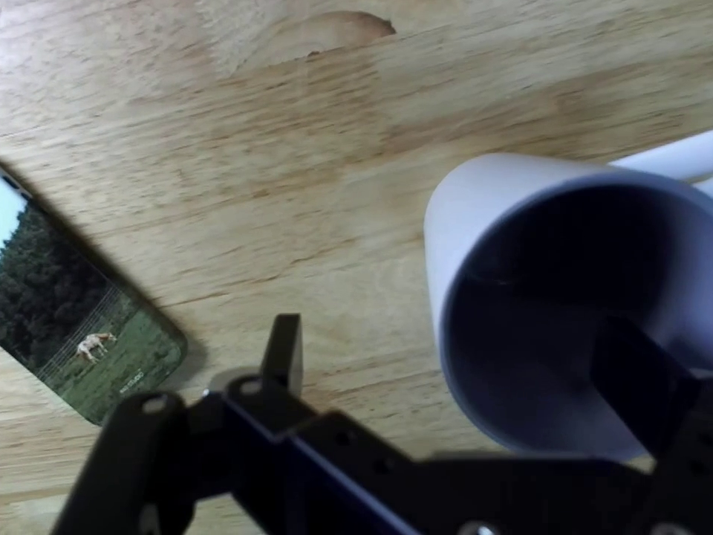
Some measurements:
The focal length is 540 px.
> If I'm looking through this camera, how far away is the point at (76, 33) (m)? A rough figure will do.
Around 0.25 m
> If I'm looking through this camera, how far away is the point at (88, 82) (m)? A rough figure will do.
Around 0.25 m
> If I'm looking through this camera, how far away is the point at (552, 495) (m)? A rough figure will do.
Around 0.09 m
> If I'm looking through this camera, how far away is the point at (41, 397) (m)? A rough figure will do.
Around 0.30 m
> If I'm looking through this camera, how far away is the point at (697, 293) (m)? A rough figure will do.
Around 0.16 m
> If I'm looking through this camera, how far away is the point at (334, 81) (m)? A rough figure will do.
Around 0.25 m
